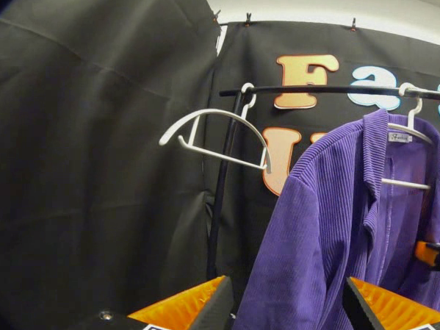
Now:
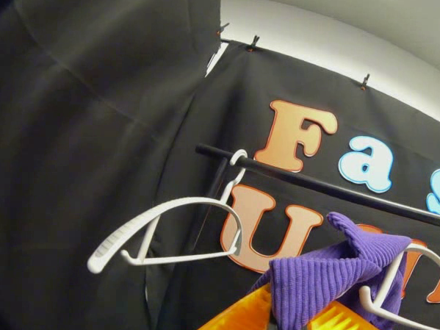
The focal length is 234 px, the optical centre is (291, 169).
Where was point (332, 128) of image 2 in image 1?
[334, 66]
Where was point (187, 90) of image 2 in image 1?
[206, 68]
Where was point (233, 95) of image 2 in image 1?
[245, 62]
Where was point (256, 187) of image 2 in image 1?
[283, 127]
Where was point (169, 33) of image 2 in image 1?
[173, 29]
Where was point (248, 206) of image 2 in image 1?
[278, 142]
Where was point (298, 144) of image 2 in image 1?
[308, 85]
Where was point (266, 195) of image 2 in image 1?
[292, 131]
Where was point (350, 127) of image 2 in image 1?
[350, 62]
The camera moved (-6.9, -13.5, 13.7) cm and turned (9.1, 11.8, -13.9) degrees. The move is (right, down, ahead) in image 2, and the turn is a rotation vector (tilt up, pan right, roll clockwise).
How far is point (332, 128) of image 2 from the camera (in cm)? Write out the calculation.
In image 1: (334, 66)
Lens distortion: too large to triangulate
Depth by eye ≈ 85.8 cm
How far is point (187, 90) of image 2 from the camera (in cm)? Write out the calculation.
In image 1: (206, 68)
Lens distortion: too large to triangulate
Depth by eye ≈ 79.4 cm
